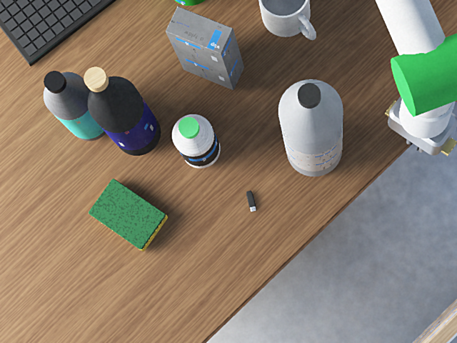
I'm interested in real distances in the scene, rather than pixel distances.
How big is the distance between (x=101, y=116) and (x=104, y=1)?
31.7cm

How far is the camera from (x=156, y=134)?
1.619 m

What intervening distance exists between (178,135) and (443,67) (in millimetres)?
486

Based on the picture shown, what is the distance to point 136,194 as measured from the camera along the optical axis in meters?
1.604

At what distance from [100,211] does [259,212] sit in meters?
0.250

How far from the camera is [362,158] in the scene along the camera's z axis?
1606 mm

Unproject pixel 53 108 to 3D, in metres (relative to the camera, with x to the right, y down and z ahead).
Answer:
(-0.257, -0.092, 1.502)

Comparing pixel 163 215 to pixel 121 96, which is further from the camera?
pixel 163 215

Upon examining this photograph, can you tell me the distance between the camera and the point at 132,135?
152.7 cm

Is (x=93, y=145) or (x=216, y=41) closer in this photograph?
(x=216, y=41)

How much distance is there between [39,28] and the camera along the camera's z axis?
169.0cm

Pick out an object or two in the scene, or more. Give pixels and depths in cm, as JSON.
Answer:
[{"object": "mug", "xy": [288, 22], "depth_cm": 159.7}]

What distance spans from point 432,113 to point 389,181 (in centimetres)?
115.7

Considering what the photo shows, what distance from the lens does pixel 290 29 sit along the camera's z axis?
5.345 ft

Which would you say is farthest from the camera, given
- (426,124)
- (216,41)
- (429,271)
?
(429,271)

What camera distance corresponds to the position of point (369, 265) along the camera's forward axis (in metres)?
2.351

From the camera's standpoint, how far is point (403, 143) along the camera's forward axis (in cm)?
160.4

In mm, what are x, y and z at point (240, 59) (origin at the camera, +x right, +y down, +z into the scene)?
(19, -176, 1605)
